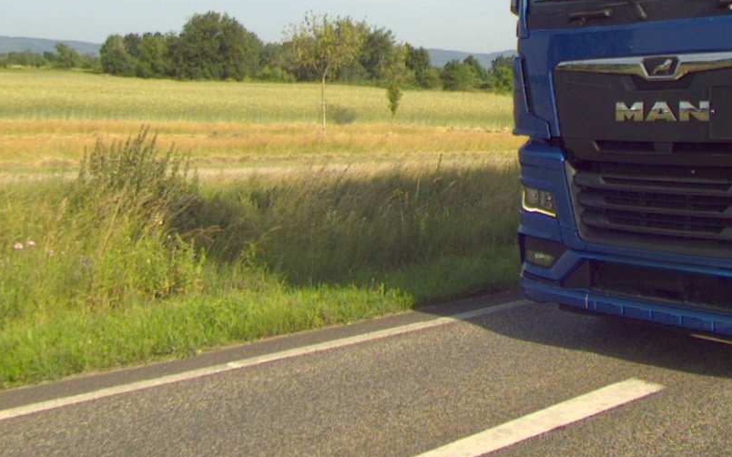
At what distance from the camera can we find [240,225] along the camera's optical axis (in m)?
11.1

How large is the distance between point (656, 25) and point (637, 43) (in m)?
0.16

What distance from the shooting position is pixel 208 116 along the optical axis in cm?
4812

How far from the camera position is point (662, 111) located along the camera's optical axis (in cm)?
539

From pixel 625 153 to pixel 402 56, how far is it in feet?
140

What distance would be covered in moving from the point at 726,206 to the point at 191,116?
145 feet

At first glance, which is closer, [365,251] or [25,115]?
[365,251]

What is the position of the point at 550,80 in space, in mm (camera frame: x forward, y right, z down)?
(5995, 1239, -954)

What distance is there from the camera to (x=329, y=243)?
33.4 ft

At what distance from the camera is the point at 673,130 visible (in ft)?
17.6

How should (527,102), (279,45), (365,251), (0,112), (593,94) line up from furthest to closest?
(0,112) > (279,45) > (365,251) > (527,102) > (593,94)

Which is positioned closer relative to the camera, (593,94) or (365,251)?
(593,94)

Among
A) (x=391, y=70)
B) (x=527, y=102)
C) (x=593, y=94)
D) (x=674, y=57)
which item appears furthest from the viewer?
(x=391, y=70)

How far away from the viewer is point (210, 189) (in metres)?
14.8

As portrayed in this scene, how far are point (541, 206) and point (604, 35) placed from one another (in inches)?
47.9

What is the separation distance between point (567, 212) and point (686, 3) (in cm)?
151

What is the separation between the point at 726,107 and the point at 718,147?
0.24 metres

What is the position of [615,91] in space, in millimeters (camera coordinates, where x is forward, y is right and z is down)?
(5581, 1559, -821)

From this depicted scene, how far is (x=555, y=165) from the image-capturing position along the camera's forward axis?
19.7ft

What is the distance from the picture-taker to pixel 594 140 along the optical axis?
19.1 feet

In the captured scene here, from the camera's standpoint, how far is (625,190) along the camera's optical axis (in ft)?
18.7

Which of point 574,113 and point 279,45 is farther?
point 279,45

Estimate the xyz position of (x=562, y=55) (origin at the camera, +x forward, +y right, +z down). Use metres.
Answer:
(5.89, 1.30, -1.09)
